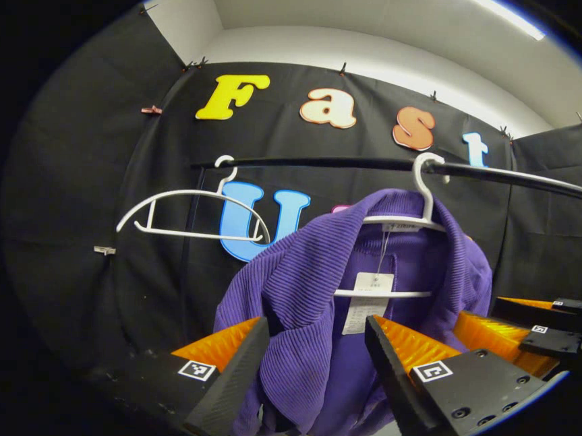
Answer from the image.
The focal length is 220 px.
- the point at x=383, y=139 distance to camera: 770 millimeters
- camera range to the point at x=270, y=212: 765 millimeters
- depth difference (the point at x=272, y=229 farther than the point at x=417, y=197): 546 millimeters
- farther one between the point at x=440, y=251 and the point at x=160, y=220: the point at x=160, y=220
- the point at x=358, y=322 depth: 219 millimeters
